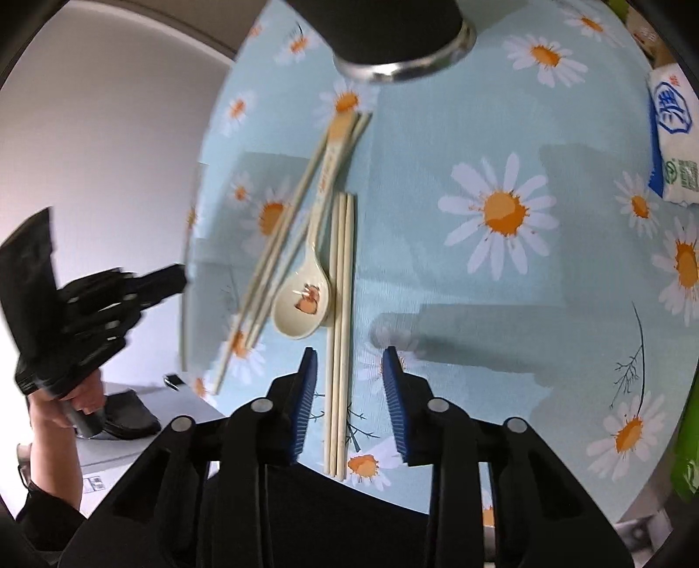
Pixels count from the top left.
From the lens, the surface at (356, 496) is about 157 mm away.
From the lens, the surface at (143, 360) is about 1025 mm away.
From the lens, the surface at (560, 201) is about 99 mm away.
